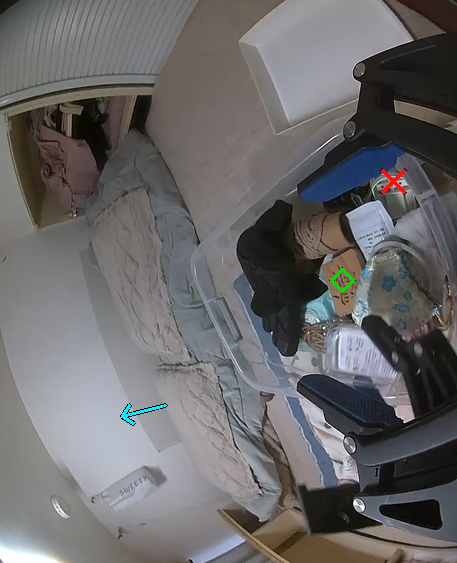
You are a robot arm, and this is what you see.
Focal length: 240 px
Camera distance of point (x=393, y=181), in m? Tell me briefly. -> Point (x=393, y=181) sits 0.192 m from the camera.
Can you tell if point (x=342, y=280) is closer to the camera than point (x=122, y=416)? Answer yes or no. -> yes
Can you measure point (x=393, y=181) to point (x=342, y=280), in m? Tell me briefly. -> Straight-line distance, point (x=393, y=181) to point (x=342, y=280): 0.139 m.
